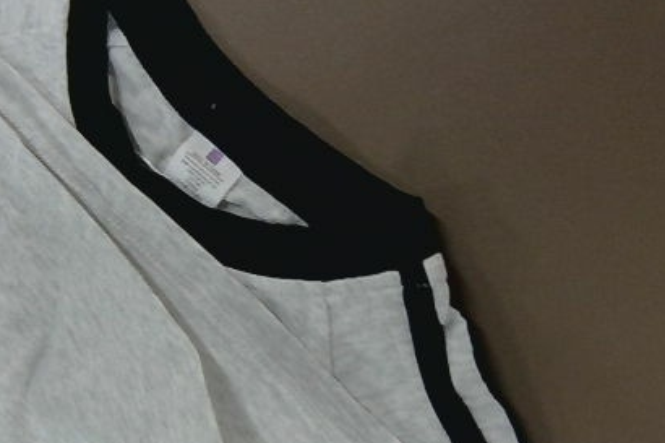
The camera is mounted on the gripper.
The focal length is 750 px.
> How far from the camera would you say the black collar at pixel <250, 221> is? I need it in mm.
The black collar at pixel <250, 221> sits about 289 millimetres away.
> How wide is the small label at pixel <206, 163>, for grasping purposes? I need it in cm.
About 2.8 centimetres.
